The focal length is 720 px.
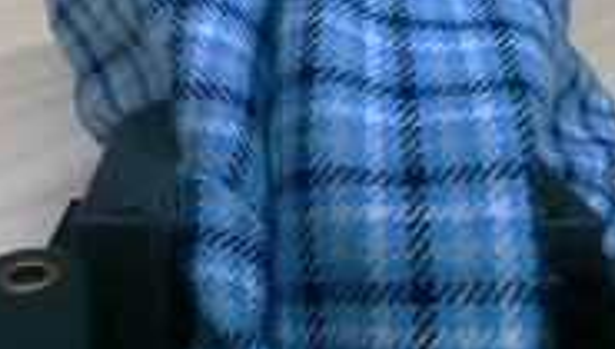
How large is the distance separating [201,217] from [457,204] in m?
0.025

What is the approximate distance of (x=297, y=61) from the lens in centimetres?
6.8

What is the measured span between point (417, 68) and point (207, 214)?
25 millimetres

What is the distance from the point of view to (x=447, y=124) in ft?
0.217

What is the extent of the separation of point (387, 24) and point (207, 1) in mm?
18

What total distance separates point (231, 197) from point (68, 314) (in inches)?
0.74

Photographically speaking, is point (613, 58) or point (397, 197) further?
point (613, 58)

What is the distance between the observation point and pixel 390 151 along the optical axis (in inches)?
2.59

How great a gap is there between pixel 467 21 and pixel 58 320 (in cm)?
4.8

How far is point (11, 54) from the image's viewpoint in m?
0.184

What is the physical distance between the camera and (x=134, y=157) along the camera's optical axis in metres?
0.082

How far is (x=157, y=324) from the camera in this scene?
73mm

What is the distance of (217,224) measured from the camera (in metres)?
0.072

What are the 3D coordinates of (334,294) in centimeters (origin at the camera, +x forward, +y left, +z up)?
(6.9, -0.2, -1.1)

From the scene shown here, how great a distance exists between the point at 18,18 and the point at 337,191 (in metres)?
0.158

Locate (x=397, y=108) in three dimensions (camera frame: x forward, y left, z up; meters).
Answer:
(0.067, -0.008, 0.006)

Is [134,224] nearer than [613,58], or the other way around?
[134,224]

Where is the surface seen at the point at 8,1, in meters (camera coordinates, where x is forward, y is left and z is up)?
(0.196, 0.086, 0.049)

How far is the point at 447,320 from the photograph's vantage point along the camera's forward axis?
6.7 centimetres

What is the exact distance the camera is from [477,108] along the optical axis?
2.62 inches

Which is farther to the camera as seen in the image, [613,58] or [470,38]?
[613,58]
